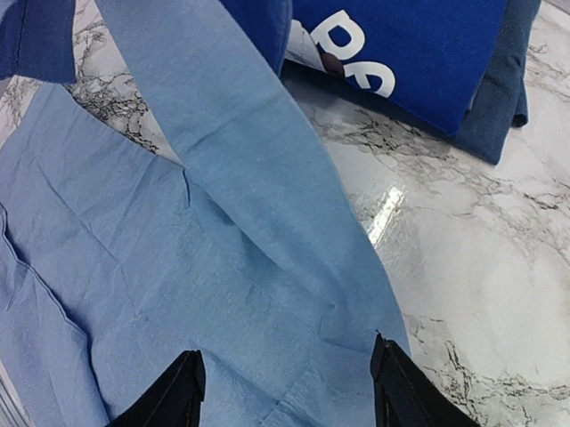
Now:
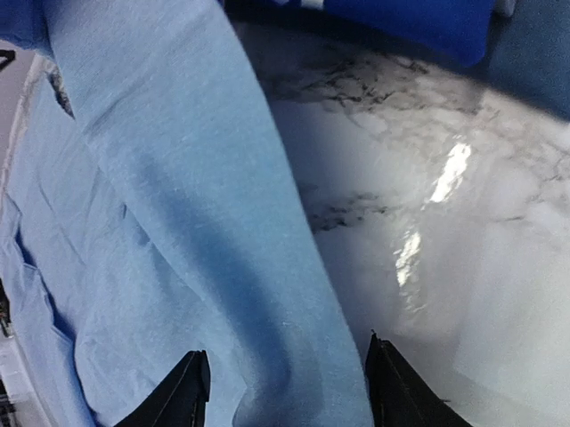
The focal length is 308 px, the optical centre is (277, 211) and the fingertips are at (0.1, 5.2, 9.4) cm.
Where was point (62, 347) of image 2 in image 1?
[78, 340]
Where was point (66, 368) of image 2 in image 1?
[82, 361]
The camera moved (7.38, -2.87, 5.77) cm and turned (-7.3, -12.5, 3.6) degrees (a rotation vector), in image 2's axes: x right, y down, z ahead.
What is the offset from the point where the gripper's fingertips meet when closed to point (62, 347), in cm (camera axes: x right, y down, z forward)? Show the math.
Match in image 1: (78, 340)
Lens distortion: too large to triangulate
Estimated depth ≈ 21.1 cm
Right of the camera ≈ -19.4 cm
Down from the camera ≈ 12.3 cm
Offset = (right, down, depth) − fingertips = (-19.4, 12.3, 21.1) − (0.1, 5.2, 9.4) = (-19.5, 7.1, 11.7) cm
If I closed now, would that point be between the fingertips? no
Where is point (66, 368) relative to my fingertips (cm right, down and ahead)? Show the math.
Match in image 1: (82, 361)
Lens distortion: too large to triangulate
Estimated depth ≈ 20.6 cm
Right of the camera ≈ -19.1 cm
Down from the camera ≈ 14.2 cm
Offset = (right, down, depth) − fingertips = (-19.1, 14.2, 20.6) − (0.1, 5.2, 9.4) = (-19.2, 9.0, 11.2) cm
If I closed now, would that point be between the fingertips? no
